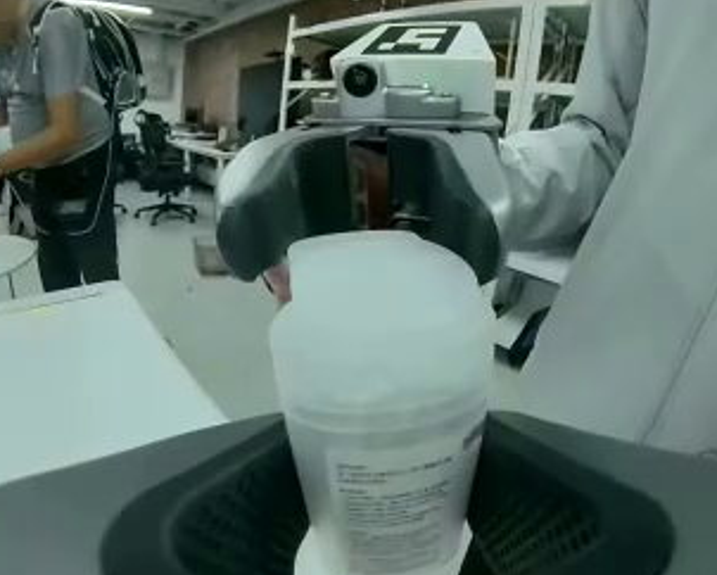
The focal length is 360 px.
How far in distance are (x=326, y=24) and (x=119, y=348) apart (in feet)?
9.22

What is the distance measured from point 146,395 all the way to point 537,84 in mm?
1927

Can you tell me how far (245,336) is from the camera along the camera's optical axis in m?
2.16

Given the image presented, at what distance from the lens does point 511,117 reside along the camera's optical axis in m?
1.59

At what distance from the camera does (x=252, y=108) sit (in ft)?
12.27

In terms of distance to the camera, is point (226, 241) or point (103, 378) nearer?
point (226, 241)

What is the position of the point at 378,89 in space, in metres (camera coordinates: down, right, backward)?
(-0.104, 0.010, -0.171)

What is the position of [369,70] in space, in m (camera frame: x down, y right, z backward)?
(-0.113, 0.005, -0.167)

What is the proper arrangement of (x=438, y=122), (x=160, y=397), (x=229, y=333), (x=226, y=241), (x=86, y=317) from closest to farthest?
(x=226, y=241) → (x=438, y=122) → (x=160, y=397) → (x=86, y=317) → (x=229, y=333)

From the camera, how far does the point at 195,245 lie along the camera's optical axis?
273.8 centimetres

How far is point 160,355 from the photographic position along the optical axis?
19.49 inches

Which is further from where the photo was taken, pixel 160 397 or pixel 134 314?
pixel 134 314

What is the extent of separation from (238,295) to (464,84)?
2577 mm

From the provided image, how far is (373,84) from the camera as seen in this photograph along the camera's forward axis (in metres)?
0.17

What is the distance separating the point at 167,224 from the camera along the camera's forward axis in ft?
12.29

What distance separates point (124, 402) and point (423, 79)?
1.552 ft

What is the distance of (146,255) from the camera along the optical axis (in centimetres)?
297.7

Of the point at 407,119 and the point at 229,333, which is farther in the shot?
the point at 229,333

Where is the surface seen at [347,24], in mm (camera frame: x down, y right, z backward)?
(-1895, -101, -2198)

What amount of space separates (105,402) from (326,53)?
311.0 centimetres

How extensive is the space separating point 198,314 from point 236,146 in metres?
2.90

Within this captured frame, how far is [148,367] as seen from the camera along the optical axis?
1.535ft

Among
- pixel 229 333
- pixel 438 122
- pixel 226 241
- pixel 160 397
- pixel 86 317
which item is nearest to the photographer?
pixel 226 241
